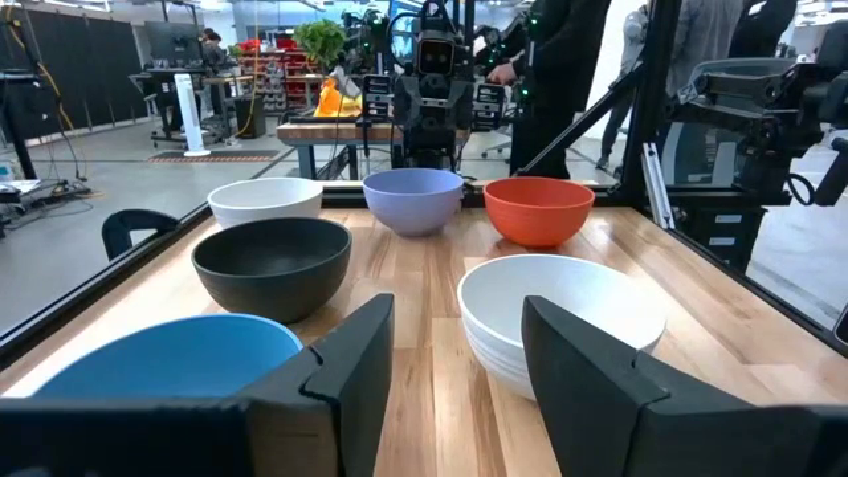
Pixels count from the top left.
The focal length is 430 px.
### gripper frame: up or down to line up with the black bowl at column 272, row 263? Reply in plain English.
In the gripper frame, the vertical direction toward the black bowl at column 272, row 263 is down.

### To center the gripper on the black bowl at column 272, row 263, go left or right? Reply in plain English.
Aligning the TCP with the black bowl at column 272, row 263 requires a shift to the left.

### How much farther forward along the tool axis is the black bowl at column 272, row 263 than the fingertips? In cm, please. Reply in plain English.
Along the tool axis, the black bowl at column 272, row 263 sits beyond the tool tip by 33.5 cm.

